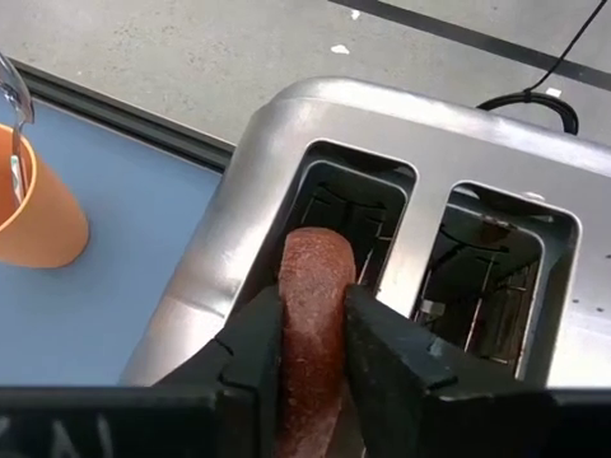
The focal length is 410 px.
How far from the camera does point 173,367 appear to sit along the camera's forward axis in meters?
0.111

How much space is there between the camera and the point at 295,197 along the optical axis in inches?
5.10

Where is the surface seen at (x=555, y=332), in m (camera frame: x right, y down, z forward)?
(0.061, 0.026, 0.107)

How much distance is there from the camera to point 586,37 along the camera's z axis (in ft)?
5.168

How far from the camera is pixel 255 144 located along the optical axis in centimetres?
13.9

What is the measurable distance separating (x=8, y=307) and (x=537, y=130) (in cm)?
34.4

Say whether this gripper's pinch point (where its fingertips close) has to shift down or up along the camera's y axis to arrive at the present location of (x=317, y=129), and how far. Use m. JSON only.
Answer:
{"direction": "up", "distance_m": 0.051}

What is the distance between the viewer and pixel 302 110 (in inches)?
5.41

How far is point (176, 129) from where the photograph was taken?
1.096 feet

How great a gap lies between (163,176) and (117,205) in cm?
4.4

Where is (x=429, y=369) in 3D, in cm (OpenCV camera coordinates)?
(1.9, 2.1, 6.5)

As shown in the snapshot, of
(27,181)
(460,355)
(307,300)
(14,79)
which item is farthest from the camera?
(27,181)

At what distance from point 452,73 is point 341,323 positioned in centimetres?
148.0

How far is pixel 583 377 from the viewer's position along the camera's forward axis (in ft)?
0.340

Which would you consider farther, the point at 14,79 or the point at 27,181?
the point at 27,181

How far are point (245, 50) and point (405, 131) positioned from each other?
4.540 feet

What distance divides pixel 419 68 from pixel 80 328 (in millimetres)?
1368

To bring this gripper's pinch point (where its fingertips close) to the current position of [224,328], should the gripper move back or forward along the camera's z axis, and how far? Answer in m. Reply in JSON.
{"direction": "back", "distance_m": 0.032}

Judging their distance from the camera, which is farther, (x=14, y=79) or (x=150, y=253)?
(x=150, y=253)

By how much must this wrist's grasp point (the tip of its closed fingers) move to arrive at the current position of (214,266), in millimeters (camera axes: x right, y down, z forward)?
(-28, -8, 12)

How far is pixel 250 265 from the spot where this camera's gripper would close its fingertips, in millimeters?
20

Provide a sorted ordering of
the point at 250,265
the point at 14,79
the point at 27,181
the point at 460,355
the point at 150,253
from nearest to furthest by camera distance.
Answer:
the point at 460,355, the point at 250,265, the point at 14,79, the point at 27,181, the point at 150,253

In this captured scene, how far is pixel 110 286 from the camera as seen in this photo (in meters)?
0.299

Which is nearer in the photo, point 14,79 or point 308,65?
point 14,79

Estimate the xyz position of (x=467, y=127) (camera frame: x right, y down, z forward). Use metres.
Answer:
(0.047, -0.030, 0.126)

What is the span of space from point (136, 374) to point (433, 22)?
1618 mm

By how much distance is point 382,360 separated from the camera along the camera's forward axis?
7.5 centimetres
